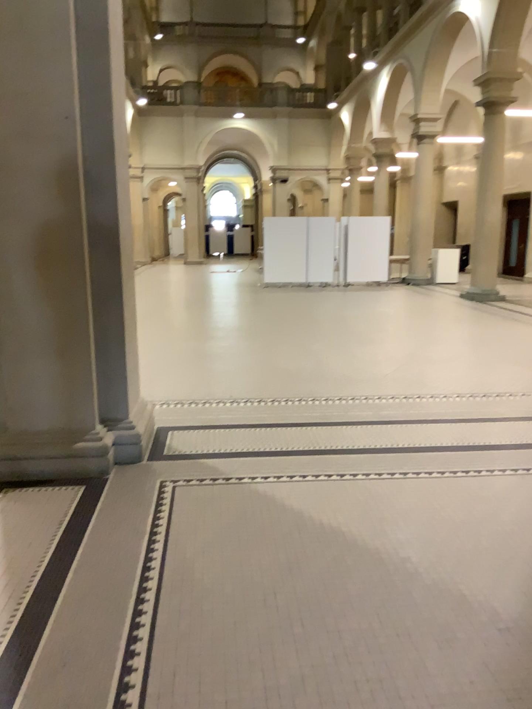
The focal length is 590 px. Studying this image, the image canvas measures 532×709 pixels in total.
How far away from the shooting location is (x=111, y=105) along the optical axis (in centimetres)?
360

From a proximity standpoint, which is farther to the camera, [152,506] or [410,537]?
[152,506]

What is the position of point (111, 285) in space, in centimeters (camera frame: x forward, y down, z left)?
(377, -39, 99)

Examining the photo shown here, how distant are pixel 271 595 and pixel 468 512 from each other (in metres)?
1.33

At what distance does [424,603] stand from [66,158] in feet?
9.85

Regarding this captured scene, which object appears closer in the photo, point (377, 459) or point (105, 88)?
point (105, 88)

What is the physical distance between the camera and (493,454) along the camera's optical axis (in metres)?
4.05

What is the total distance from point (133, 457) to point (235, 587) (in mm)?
1607

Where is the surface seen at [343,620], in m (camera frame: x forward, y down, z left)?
(2.31, 1.07, -0.31)

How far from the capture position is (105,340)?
3.85m

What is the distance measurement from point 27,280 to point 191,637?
2303 mm

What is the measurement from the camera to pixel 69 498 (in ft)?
11.1

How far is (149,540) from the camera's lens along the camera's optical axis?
115 inches

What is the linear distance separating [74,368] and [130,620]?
1.79 m

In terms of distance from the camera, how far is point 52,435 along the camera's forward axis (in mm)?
3701

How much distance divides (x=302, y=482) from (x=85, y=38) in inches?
116

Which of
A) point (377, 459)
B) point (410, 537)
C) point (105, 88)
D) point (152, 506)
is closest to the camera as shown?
point (410, 537)

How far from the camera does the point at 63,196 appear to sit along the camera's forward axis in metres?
3.46

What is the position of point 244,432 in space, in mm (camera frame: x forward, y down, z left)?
(4473, 650, 160)

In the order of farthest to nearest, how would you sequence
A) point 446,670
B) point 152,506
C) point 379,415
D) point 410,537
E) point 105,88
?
point 379,415 → point 105,88 → point 152,506 → point 410,537 → point 446,670

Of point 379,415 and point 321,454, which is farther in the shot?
point 379,415

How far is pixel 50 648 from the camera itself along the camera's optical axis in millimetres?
2146

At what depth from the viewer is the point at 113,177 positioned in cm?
366
